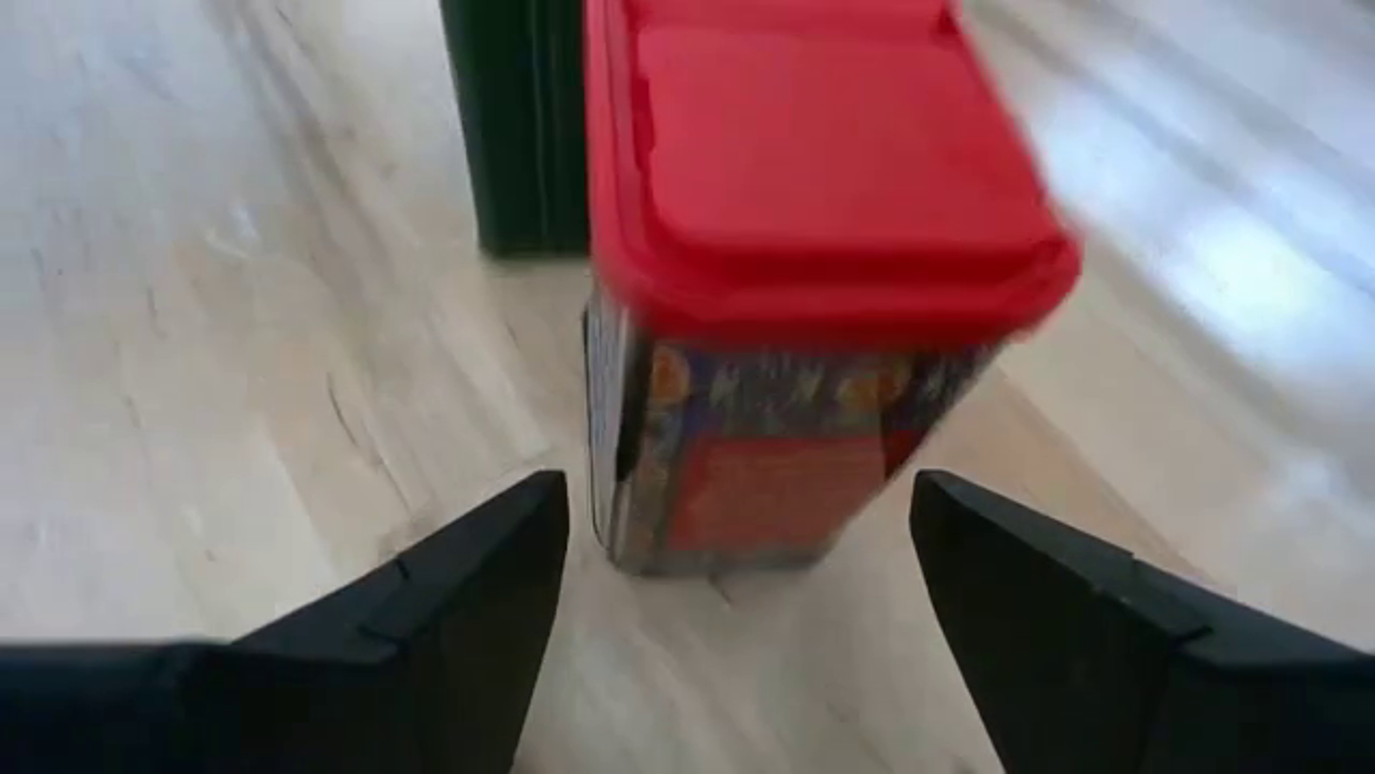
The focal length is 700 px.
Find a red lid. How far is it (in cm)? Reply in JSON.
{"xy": [823, 216], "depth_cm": 6.1}
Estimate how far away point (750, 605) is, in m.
0.125
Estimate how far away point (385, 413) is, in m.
0.135
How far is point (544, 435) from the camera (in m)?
0.137
